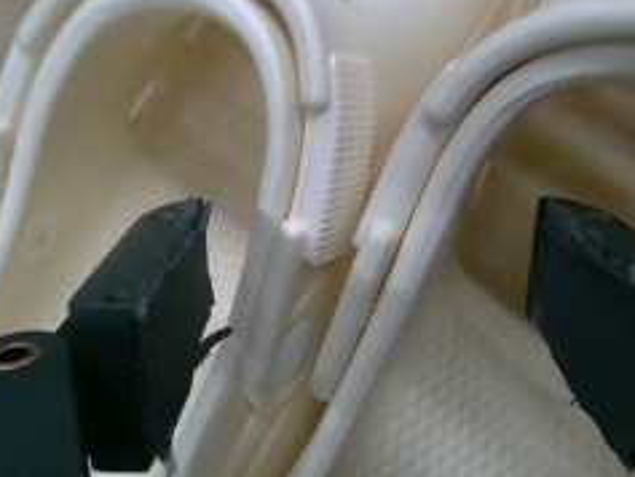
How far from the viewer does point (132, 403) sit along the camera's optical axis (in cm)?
7.3

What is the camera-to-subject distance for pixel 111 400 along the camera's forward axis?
7.3 cm

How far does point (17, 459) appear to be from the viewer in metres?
0.056

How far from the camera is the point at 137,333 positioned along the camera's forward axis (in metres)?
0.071

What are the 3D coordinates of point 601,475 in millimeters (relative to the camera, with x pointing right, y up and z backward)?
(68, -56, -140)

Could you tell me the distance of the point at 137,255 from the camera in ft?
0.269

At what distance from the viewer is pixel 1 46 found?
272 mm

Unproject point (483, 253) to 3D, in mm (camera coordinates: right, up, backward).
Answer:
(47, -4, -165)

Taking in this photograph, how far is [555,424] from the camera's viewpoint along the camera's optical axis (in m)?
0.146

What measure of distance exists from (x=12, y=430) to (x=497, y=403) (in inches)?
4.88

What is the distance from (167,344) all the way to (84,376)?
11 millimetres

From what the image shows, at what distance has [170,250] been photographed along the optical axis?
84 mm

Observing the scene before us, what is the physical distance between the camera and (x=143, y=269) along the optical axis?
0.258 feet

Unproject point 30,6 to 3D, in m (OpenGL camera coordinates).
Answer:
(-0.140, 0.114, -0.279)
